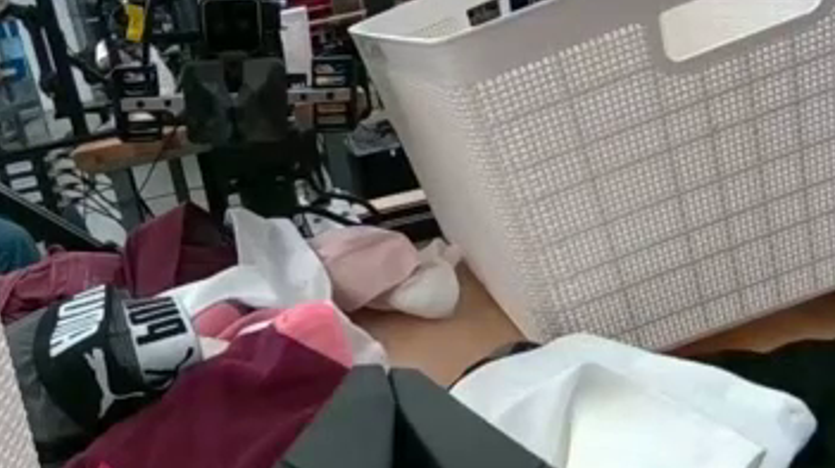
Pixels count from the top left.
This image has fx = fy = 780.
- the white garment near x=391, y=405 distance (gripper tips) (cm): 1.8
